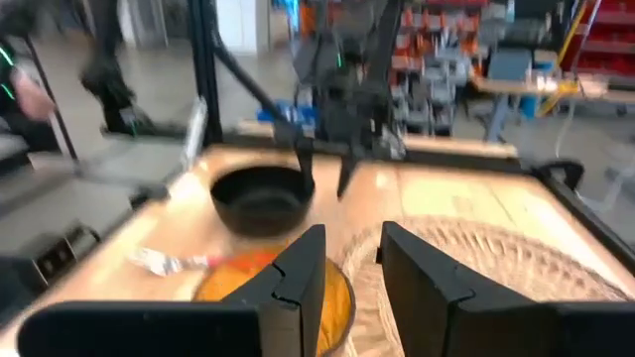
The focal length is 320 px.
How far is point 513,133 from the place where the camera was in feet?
10.26

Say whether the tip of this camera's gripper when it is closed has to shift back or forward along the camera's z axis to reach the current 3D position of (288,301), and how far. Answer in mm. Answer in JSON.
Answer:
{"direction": "back", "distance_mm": 52}

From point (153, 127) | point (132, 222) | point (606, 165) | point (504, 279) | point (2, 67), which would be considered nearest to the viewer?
point (504, 279)

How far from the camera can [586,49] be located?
3386 millimetres

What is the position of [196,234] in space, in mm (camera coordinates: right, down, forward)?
(-177, 79, 465)

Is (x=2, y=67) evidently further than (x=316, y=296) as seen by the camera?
Yes

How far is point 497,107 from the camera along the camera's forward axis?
2392 mm

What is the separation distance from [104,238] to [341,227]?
1.118ft

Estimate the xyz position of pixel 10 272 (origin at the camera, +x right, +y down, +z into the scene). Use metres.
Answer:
(-0.334, 0.100, 0.344)

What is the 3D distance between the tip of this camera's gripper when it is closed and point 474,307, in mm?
57

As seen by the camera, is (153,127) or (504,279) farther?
(153,127)

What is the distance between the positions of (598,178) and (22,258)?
3.15 m

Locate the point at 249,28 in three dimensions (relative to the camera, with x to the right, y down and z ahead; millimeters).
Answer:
(-940, -2062, 4326)

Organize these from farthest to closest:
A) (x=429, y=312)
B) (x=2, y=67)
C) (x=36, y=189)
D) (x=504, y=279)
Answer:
(x=36, y=189), (x=2, y=67), (x=504, y=279), (x=429, y=312)

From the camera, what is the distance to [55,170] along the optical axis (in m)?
2.12

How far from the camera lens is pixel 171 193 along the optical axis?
0.56 metres

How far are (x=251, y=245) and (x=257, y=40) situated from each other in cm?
450.0

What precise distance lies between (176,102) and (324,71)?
2778 millimetres

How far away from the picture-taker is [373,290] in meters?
0.39

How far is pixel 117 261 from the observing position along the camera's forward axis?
0.41m

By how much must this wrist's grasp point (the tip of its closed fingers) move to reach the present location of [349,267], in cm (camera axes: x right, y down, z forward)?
(2.9, 9.4, 30.3)

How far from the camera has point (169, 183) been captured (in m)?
0.58

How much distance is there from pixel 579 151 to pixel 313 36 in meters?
3.34

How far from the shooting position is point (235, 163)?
2.209 feet

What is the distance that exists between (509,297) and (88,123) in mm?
3440

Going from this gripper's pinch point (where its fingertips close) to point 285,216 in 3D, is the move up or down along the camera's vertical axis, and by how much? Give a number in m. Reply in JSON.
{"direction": "down", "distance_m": 0.032}

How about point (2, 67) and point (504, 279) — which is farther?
point (2, 67)
